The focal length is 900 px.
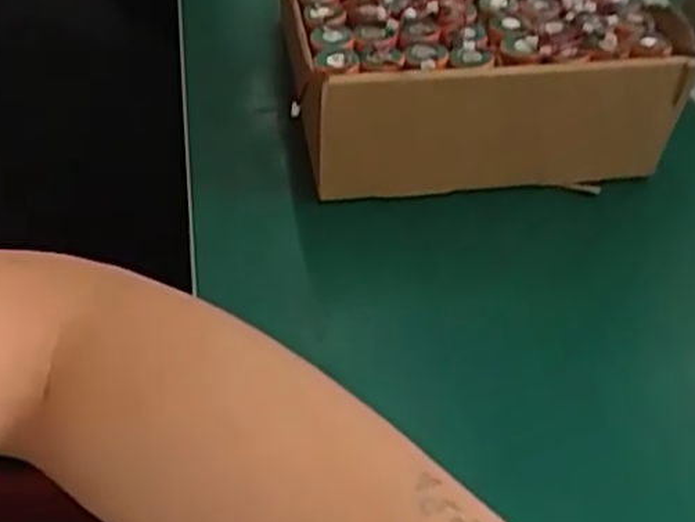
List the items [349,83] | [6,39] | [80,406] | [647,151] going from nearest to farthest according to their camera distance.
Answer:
[80,406]
[349,83]
[647,151]
[6,39]

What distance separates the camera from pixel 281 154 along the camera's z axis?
1.544 feet

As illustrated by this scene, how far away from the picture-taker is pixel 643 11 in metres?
0.449

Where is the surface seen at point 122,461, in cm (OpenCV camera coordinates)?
(-7.6, 6.7, 30.7)

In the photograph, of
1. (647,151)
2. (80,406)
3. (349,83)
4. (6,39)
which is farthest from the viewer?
(6,39)

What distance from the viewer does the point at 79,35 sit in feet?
2.134

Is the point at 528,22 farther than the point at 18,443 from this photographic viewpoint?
Yes

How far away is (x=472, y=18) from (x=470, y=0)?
0.016m

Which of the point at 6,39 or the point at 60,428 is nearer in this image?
the point at 60,428

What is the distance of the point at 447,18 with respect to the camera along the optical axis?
0.420m

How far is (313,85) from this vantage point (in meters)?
0.389

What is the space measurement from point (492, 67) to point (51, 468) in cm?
24.8

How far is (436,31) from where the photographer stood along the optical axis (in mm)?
417

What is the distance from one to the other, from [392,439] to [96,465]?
0.333 ft

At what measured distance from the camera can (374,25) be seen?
419 mm

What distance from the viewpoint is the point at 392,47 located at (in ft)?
1.348

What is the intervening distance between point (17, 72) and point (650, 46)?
476 millimetres

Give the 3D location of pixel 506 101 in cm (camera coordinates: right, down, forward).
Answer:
(7.5, -7.5, 42.3)

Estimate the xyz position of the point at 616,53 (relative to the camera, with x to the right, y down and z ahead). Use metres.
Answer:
(0.126, -0.097, 0.417)

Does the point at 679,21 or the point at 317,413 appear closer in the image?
the point at 317,413

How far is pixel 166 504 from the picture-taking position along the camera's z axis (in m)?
0.306

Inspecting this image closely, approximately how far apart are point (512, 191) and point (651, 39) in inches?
3.86
